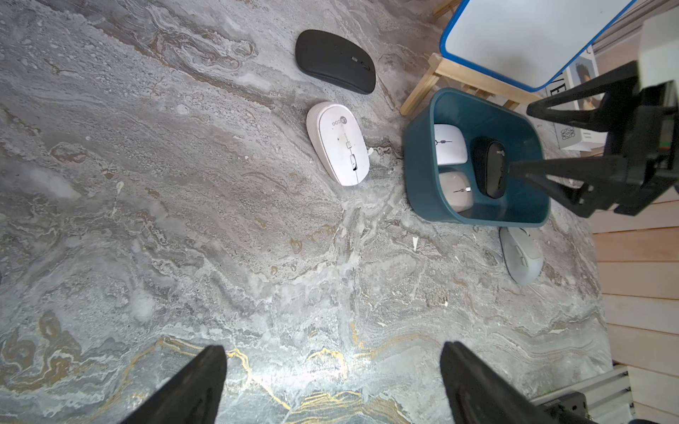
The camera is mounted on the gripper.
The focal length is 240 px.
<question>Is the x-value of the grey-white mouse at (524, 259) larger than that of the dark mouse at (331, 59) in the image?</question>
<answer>Yes.</answer>
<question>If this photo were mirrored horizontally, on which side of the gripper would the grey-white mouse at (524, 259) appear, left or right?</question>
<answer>Left.</answer>
